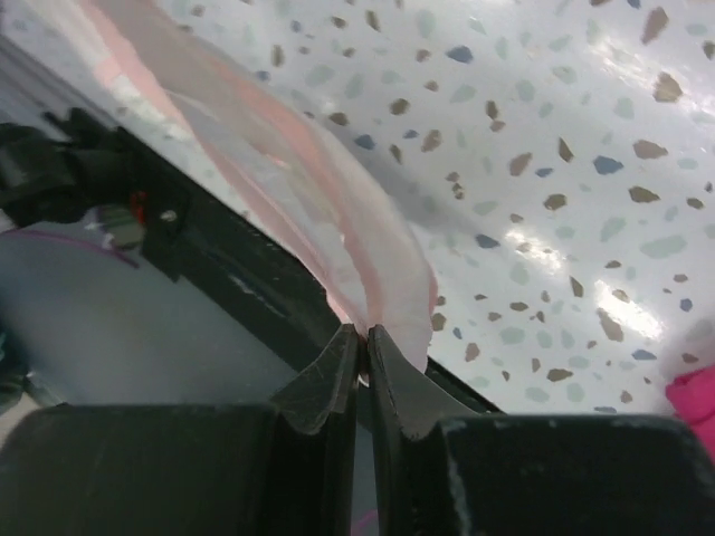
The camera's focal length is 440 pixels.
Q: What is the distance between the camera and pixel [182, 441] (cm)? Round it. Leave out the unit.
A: 3
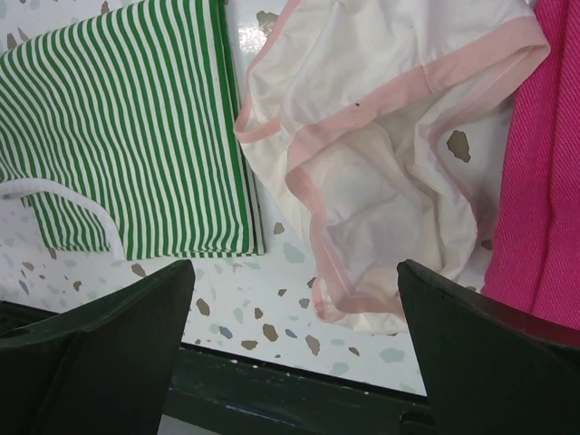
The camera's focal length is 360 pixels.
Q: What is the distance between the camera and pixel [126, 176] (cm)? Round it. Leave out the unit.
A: 30
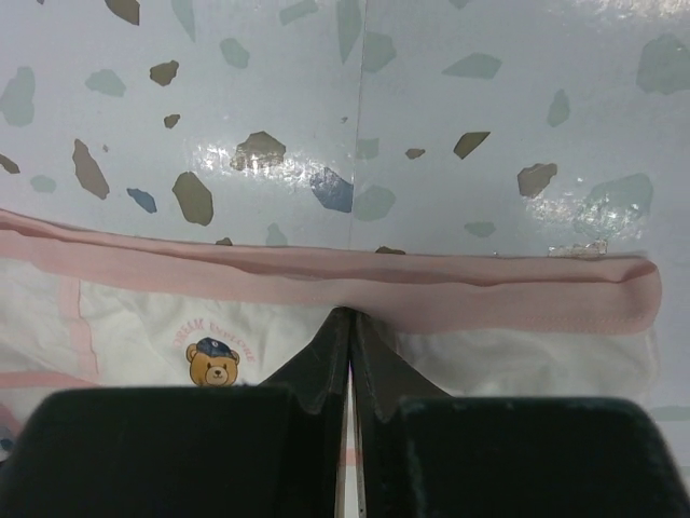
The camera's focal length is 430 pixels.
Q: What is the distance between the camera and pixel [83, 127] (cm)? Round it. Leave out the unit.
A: 14
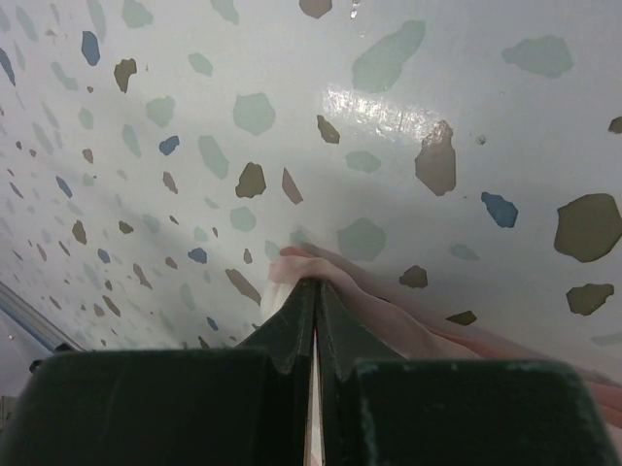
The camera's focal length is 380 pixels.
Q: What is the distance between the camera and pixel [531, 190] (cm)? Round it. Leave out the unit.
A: 10
